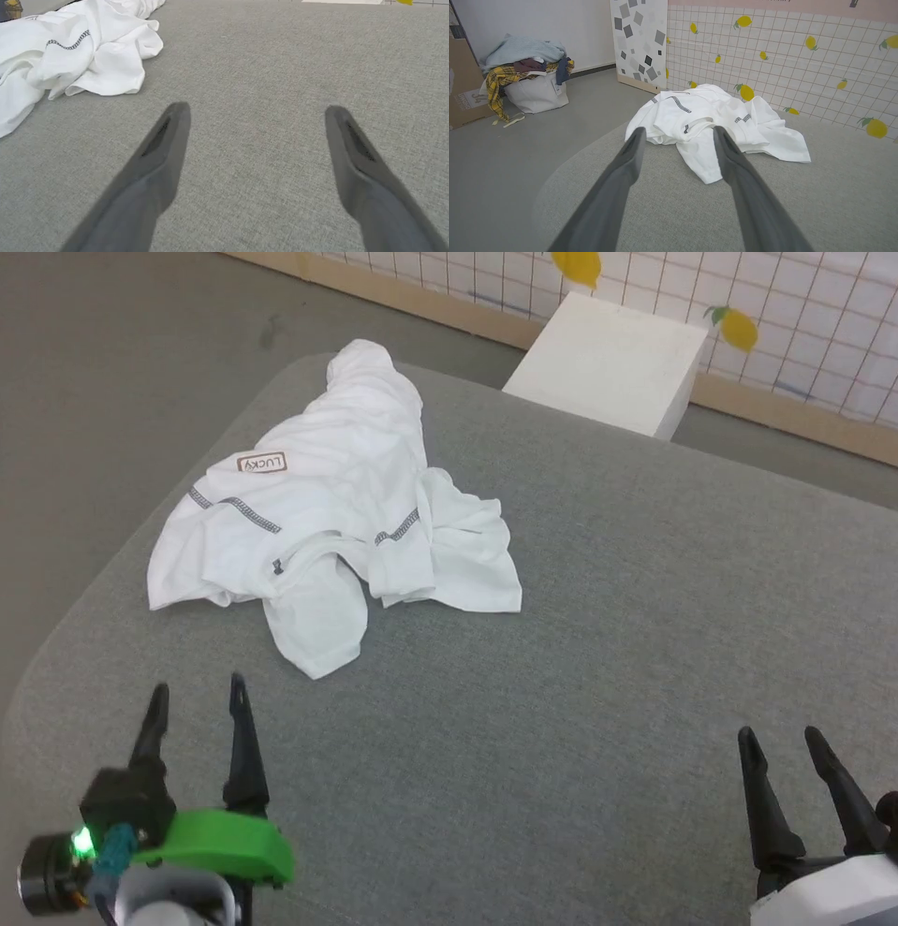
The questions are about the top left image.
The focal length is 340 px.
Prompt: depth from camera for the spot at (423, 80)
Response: 9.2 in

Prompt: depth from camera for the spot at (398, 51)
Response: 10.6 in

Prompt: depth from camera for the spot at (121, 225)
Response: 2.8 in

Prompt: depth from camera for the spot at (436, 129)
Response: 7.9 in

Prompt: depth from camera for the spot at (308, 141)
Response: 8.7 in

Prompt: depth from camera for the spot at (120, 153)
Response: 10.7 in

